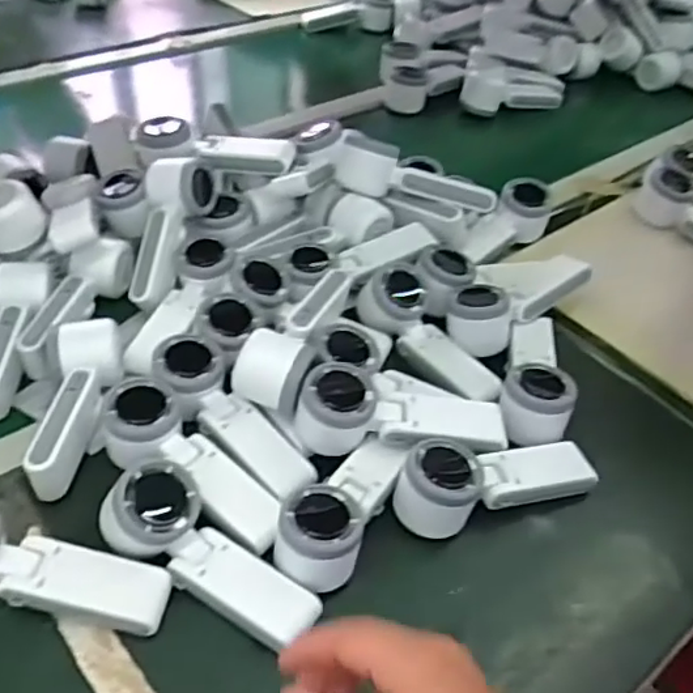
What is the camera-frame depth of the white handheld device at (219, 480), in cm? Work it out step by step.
Opposite edges: (104, 401), (279, 512)
True size across the view ≈ 15.4 cm
Size in the image = √((279 - 104)² + (512 - 401)²) = 207 px
Focal length ≈ 740 px
Depth = focal length · true size / size in the image = 740 · 15.4 / 207 = 55.1 cm
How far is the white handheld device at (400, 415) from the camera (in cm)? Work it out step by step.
Opposite edges: (293, 421), (501, 414)
True size across the view ≈ 16.4 cm
Size in the image = √((501 - 293)² + (421 - 414)²) = 208 px
Depth = focal length · true size / size in the image = 740 · 16.4 / 208 = 58.3 cm
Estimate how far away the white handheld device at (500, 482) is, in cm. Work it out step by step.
Opposite edges: (395, 486), (595, 486)
True size across the view ≈ 15.4 cm
Size in the image = 595 - 395 = 200 px
Depth = focal length · true size / size in the image = 740 · 15.4 / 200 = 57.0 cm
